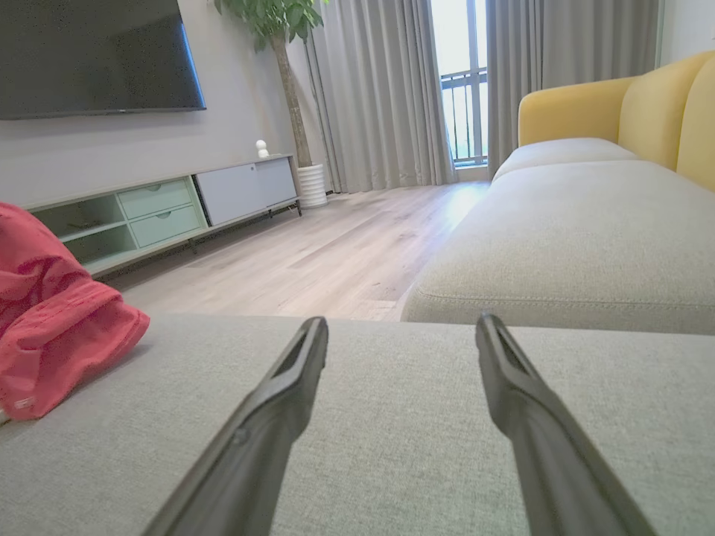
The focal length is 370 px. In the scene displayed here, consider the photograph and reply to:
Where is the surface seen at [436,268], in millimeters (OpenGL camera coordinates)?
(121, -1, -551)

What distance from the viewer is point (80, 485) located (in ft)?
0.72

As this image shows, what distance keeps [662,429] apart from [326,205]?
338.1 cm

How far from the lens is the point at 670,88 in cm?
115.8

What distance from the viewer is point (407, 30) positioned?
3.28m

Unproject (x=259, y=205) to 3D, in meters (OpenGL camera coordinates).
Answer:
(-0.681, 0.437, -2.712)

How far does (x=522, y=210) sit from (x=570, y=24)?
293.6 cm

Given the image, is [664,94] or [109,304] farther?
[664,94]

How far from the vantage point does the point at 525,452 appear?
66 mm

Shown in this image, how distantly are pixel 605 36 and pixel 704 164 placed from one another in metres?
2.47

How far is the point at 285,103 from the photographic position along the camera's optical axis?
3.51m

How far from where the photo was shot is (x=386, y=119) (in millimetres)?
3620

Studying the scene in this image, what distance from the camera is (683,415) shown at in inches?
6.88

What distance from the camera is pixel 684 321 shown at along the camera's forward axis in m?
0.35

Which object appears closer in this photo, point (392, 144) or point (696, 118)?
point (696, 118)

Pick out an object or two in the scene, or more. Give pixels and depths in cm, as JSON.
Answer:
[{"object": "potted plant", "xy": [284, 88], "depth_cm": 319.4}, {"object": "low TV cabinet", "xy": [166, 209], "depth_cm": 213.9}, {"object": "wall television", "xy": [76, 51], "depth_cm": 200.1}, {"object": "grey cushion", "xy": [397, 447], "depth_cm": 19.4}, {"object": "garment", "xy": [16, 319], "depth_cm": 33.5}]

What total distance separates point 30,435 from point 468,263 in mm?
494

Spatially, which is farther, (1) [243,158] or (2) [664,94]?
(1) [243,158]
